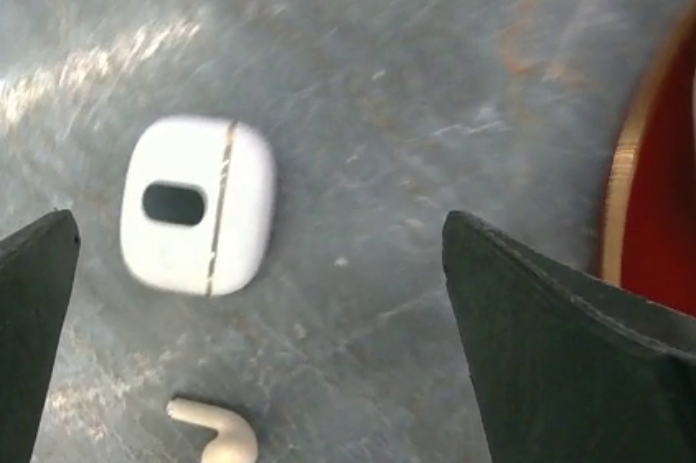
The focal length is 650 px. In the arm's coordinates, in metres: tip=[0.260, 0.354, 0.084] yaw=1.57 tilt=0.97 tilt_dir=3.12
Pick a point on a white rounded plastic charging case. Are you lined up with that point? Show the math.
White rounded plastic charging case: pixel (200, 228)
Where the gripper would land, going straight down: (255, 224)
Offset right in the picture ~ -0.016 m
Offset up in the picture ~ -0.001 m
Picture right, in the arm's axes = (cos(yaw), sin(yaw)) = (cos(1.57), sin(1.57)) = (0.001, 1.000)
Picture up, in the arm's axes = (-sin(yaw), cos(yaw)) = (-1.000, 0.001)
Move = offset right * picture right + offset up * picture up = -0.016 * (0.001, 1.000) + (-0.001) * (-1.000, 0.001) = (0.001, -0.016) m
Goal = tip + move = (0.260, 0.354) + (0.001, -0.016) = (0.261, 0.338) m
Distance to move = sqrt(0.001**2 + (-0.016)**2) = 0.016 m
Lined up (within 0.02 m)? 0.016 < 0.02, so yes
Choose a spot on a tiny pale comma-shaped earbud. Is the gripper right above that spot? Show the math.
Tiny pale comma-shaped earbud: pixel (233, 450)
Where the gripper would land, going straight down: (255, 224)
Offset right in the picture ~ -0.007 m
Offset up in the picture ~ -0.069 m
Picture right, in the arm's axes = (cos(yaw), sin(yaw)) = (cos(1.57), sin(1.57)) = (0.001, 1.000)
Picture up, in the arm's axes = (-sin(yaw), cos(yaw)) = (-1.000, 0.001)
Move = offset right * picture right + offset up * picture up = -0.007 * (0.001, 1.000) + (-0.069) * (-1.000, 0.001) = (0.069, -0.007) m
Goal = tip + move = (0.260, 0.354) + (0.069, -0.007) = (0.329, 0.347) m
Distance to move = sqrt(0.069**2 + (-0.007)**2) = 0.069 m
Lined up (within 0.02 m)? 0.069 >= 0.02, so no
